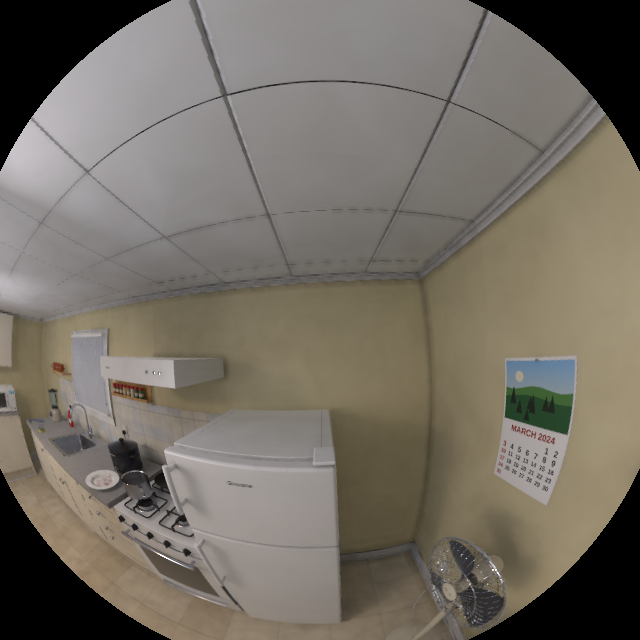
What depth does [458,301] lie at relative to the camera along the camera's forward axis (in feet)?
2.749

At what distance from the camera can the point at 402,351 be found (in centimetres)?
114.0

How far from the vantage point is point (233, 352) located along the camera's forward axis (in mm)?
1147

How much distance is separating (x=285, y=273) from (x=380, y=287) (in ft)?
1.801

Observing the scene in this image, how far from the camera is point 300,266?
1053mm

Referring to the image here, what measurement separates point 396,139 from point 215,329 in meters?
1.242

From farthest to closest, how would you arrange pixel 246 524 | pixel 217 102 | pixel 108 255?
1. pixel 108 255
2. pixel 246 524
3. pixel 217 102

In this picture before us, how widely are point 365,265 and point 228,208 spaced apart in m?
0.750

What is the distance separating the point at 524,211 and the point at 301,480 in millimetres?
1020

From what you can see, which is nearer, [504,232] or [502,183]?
[502,183]

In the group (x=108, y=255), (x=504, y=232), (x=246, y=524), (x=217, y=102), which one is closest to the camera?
(x=217, y=102)

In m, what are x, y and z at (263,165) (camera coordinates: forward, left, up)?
(0.398, 0.133, 0.365)

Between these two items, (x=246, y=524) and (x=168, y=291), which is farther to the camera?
(x=168, y=291)

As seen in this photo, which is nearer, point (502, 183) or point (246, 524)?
point (502, 183)

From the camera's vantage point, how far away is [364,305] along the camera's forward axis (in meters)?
1.180

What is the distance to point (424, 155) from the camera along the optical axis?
36.2 centimetres

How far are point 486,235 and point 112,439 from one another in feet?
9.462

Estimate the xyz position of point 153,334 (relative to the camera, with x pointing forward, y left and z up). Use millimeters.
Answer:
(1166, 1164, -101)

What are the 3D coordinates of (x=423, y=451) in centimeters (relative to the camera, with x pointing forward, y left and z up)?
(104.3, -64.7, -82.2)

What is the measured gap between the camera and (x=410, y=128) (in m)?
0.288

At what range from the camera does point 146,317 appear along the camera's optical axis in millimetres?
1185

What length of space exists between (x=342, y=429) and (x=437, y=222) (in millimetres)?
1110

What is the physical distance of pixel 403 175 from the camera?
0.442 meters
